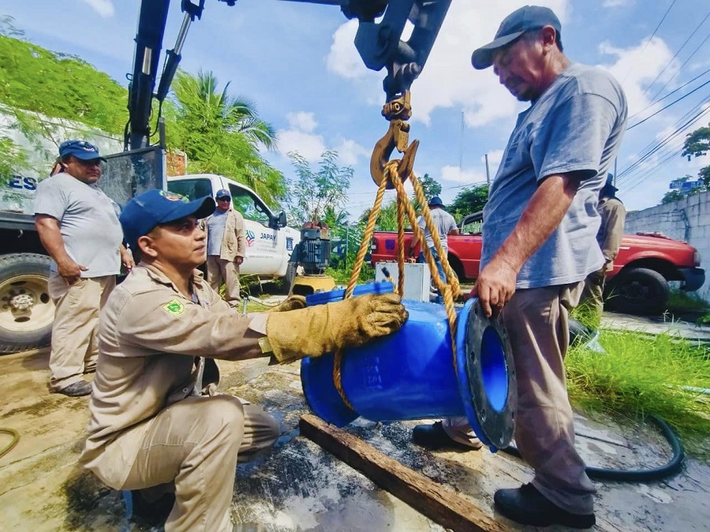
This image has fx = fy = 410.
Between the leather work glove at 333,326 and the red pickup truck at 622,281, the object deeper in the scene is the red pickup truck.
Between the gray baseball cap at 515,31 and the leather work glove at 333,326, the physically larger object is the leather work glove.
Judging from the image, the red pickup truck at 622,281 is about 12.4 feet long.
Edge to edge, the leather work glove at 333,326 spans 0.4 feet.
Measured from the camera, the gray baseball cap at 515,31 is 4.1 feet away.
Measured across, the khaki trousers at 543,395 comes to 1.2 feet.
The real-world distance between the red pickup truck at 622,281 and the gray baseball cap at 515,31 is approximately 14.7 feet.
Looking through the camera, the khaki trousers at 543,395 is about 4.0 feet away.
